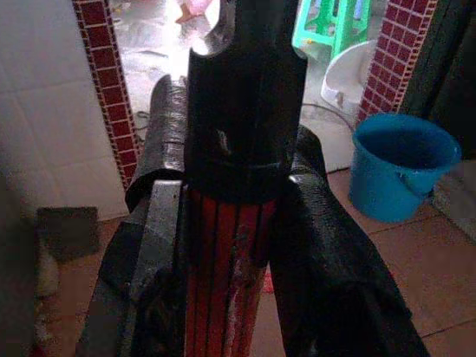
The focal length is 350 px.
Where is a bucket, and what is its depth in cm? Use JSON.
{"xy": [414, 142], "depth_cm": 105.6}
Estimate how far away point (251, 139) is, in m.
0.06
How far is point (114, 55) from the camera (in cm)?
78.7
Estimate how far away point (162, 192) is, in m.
0.07
